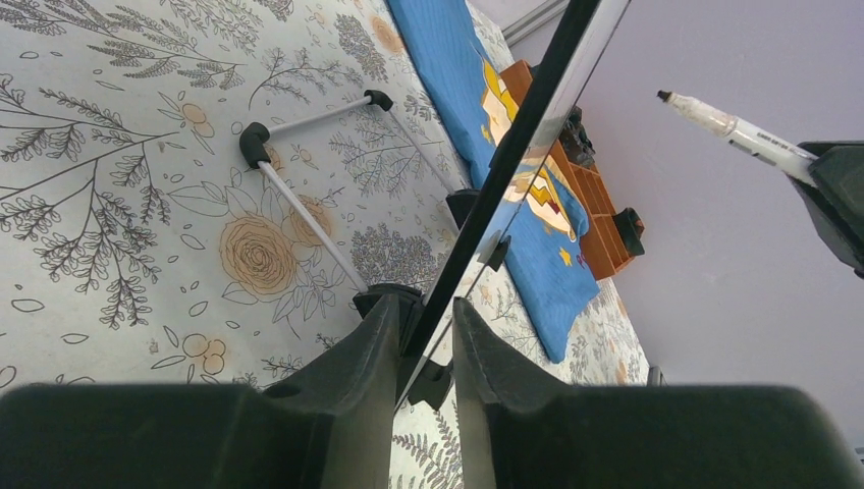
Operator: what's the side-to-side gap from the fingers to the marker
[cm] Count right as positive.
Robot: 14
Operator: is the blue cloth @ (553, 279) left of the jaws
True or false?
Robot: false
Operator: How far forward until the jaws are level with the blue cloth @ (553, 279)? [cm]
Robot: 20
Operator: Would the gripper still be short of the marker after advancing 4.7 cm in the direction it points? True or false?
Robot: true
